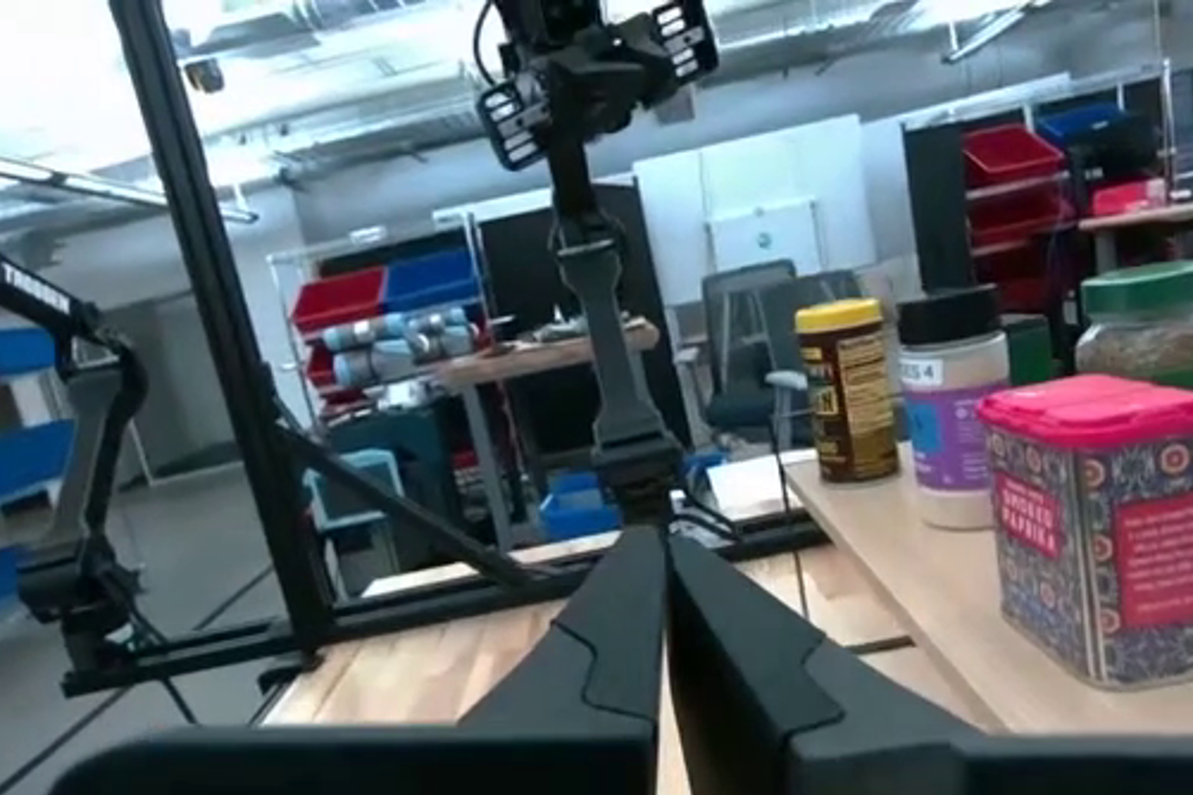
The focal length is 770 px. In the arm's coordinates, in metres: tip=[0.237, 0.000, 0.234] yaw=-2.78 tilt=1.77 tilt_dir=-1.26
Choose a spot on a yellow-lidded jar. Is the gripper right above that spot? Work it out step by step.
Yellow-lidded jar: at (839, 329)
Spot straight below the gripper: below the picture
Error right in the picture ~ 0.135 m
Error up in the picture ~ 0.341 m
Picture right, in the arm's axes = (cos(yaw), sin(yaw)) = (cos(-2.78), sin(-2.78)) = (-0.935, -0.354)
Picture up, in the arm's axes = (-sin(yaw), cos(yaw)) = (0.354, -0.935)
Move = error right * picture right + error up * picture up = 0.135 * (-0.935, -0.354) + 0.341 * (0.354, -0.935) = (-0.006, -0.367) m
Goal = tip + move = (0.237, 0.000) + (-0.006, -0.367) = (0.231, -0.367) m
Distance to move = sqrt((-0.006)**2 + (-0.367)**2) = 0.367 m
Lined up (within 0.02 m)? 0.367 >= 0.02, so no
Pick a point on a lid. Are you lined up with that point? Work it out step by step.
Lid: at (951, 317)
Spot straight below the gripper: below the picture
Error right in the picture ~ 0.155 m
Error up in the picture ~ 0.243 m
Picture right, in the arm's axes = (cos(yaw), sin(yaw)) = (cos(-2.78), sin(-2.78)) = (-0.935, -0.354)
Picture up, in the arm's axes = (-sin(yaw), cos(yaw)) = (0.354, -0.935)
Move = error right * picture right + error up * picture up = 0.155 * (-0.935, -0.354) + 0.243 * (0.354, -0.935) = (-0.059, -0.282) m
Goal = tip + move = (0.237, 0.000) + (-0.059, -0.282) = (0.178, -0.282) m
Distance to move = sqrt((-0.059)**2 + (-0.282)**2) = 0.288 m
Lined up (within 0.02 m)? 0.288 >= 0.02, so no
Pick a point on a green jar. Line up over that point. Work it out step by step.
Green jar: at (1163, 336)
Spot straight below the gripper: below the picture
Error right in the picture ~ 0.207 m
Error up in the picture ~ 0.187 m
Picture right, in the arm's axes = (cos(yaw), sin(yaw)) = (cos(-2.78), sin(-2.78)) = (-0.935, -0.354)
Picture up, in the arm's axes = (-sin(yaw), cos(yaw)) = (0.354, -0.935)
Move = error right * picture right + error up * picture up = 0.207 * (-0.935, -0.354) + 0.187 * (0.354, -0.935) = (-0.127, -0.248) m
Goal = tip + move = (0.237, 0.000) + (-0.127, -0.248) = (0.110, -0.248) m
Distance to move = sqrt((-0.127)**2 + (-0.248)**2) = 0.279 m
Lined up before the move (within 0.02 m)? 0.279 >= 0.02, so no
